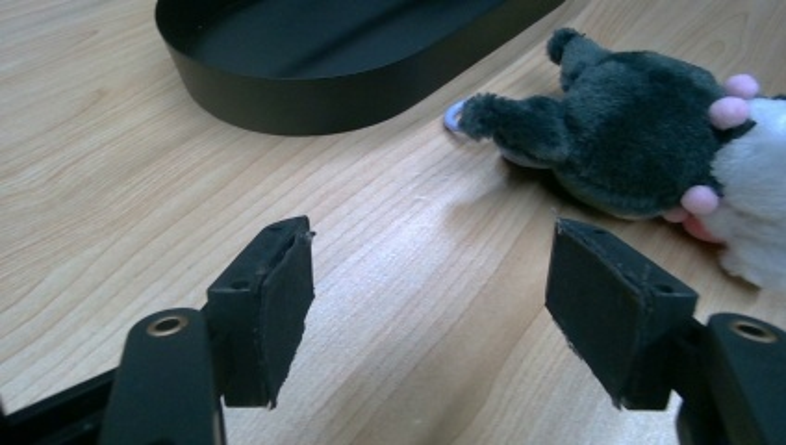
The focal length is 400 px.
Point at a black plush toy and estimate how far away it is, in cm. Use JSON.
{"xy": [625, 139], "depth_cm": 13.4}
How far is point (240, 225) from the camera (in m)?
0.160
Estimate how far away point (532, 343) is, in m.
0.134
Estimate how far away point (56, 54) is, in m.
0.228
